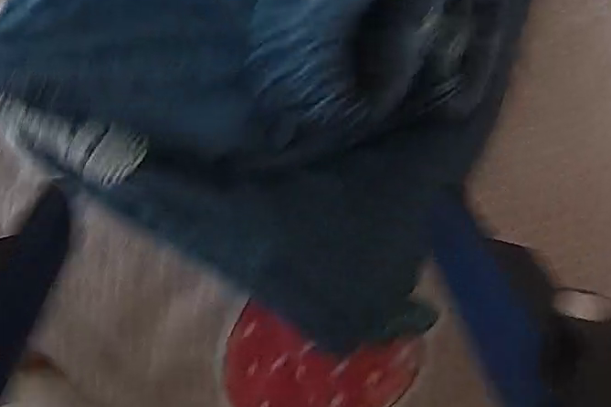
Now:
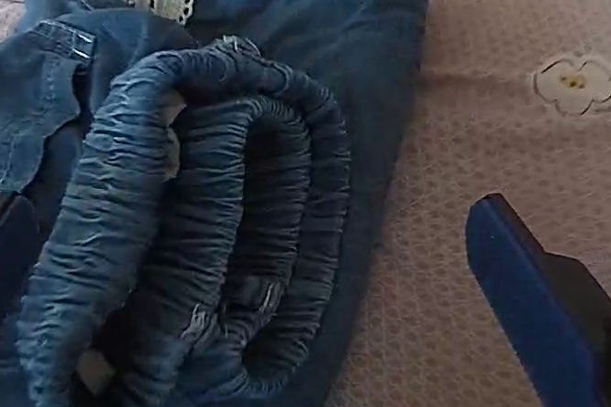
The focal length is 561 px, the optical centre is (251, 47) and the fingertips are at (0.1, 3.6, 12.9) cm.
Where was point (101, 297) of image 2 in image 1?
out of view
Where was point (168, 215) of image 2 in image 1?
out of view
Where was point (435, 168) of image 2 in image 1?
[560, 1]
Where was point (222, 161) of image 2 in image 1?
out of view
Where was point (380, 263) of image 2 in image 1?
[515, 62]
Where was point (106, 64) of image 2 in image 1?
out of view
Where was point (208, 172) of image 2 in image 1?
out of view
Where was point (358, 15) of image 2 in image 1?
out of view
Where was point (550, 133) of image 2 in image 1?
out of view
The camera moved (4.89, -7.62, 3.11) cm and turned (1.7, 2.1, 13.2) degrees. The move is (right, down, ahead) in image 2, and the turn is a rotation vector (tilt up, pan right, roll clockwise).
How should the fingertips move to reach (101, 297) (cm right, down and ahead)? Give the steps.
Same point in image 1: out of view, so can't triangulate
Depth ≈ 11.4 cm
Right of the camera ≈ -3.4 cm
Down from the camera ≈ 5.6 cm
Offset = (right, down, depth) - fingertips = (-3.4, 5.6, 11.4) - (0.1, 3.6, 12.9) = (-3.5, 2.0, -1.5) cm
Would closing now pinch that exact spot? maybe
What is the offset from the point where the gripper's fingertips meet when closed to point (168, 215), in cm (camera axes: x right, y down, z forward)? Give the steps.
Same point in image 1: out of view, so can't triangulate
Depth ≈ 12.8 cm
Right of the camera ≈ -2.0 cm
Down from the camera ≈ 4.0 cm
Offset = (right, down, depth) - fingertips = (-2.0, 4.0, 12.8) - (0.1, 3.6, 12.9) = (-2.1, 0.4, -0.1) cm
Would closing now pinch that exact spot? maybe
